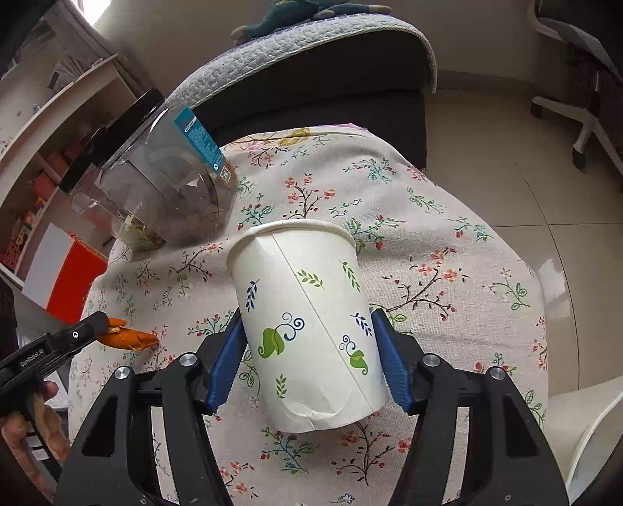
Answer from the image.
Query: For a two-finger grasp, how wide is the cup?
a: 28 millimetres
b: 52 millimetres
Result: b
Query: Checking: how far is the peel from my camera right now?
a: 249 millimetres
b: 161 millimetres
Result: b
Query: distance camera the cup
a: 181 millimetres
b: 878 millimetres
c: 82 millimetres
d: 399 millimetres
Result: c
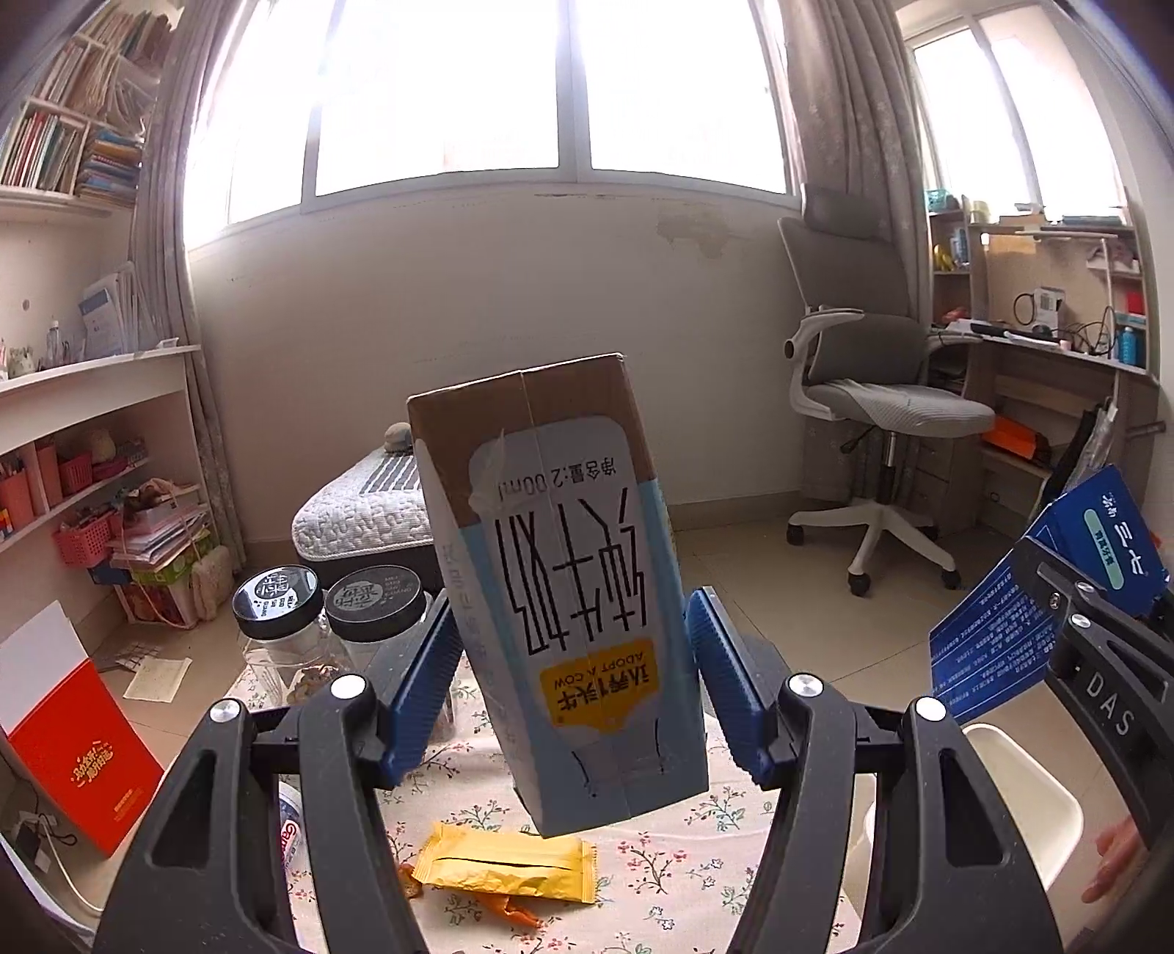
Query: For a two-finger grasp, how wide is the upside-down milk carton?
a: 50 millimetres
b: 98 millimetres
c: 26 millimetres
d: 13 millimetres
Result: a
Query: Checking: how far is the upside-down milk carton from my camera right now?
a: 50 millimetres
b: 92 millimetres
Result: b
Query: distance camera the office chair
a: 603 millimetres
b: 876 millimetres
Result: b
